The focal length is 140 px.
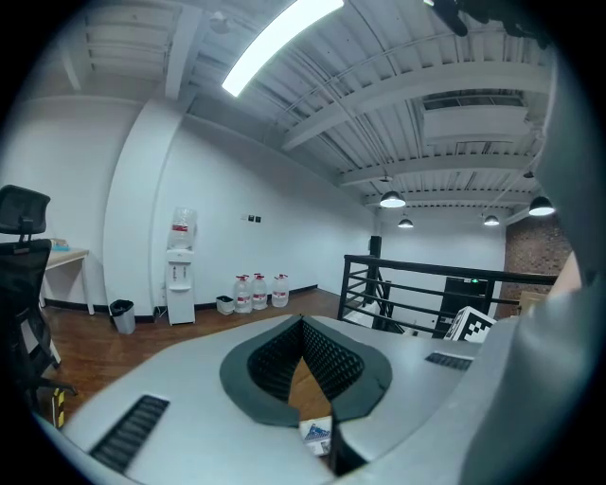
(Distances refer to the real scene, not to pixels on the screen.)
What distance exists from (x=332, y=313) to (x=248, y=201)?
2249 mm

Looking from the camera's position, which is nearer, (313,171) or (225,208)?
(225,208)

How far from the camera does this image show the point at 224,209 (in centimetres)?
179.5

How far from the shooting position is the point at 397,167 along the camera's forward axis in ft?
8.130

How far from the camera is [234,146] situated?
5.878 ft

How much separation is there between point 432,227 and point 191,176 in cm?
548.1

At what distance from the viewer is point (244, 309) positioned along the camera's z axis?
1781mm

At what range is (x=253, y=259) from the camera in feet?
6.898

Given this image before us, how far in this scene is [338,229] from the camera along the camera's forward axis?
354.3 centimetres

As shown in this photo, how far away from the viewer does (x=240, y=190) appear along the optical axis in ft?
6.323

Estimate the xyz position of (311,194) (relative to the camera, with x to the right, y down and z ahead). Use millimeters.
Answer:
(159, -954, 2900)

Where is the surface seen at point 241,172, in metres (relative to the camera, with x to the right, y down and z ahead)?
(-0.915, -1.006, 1.920)

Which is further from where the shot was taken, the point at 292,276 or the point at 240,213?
the point at 292,276

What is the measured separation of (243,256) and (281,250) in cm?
67.2

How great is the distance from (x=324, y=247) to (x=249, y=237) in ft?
5.644

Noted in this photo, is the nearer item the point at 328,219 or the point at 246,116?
the point at 246,116

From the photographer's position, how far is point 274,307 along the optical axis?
2.115 metres
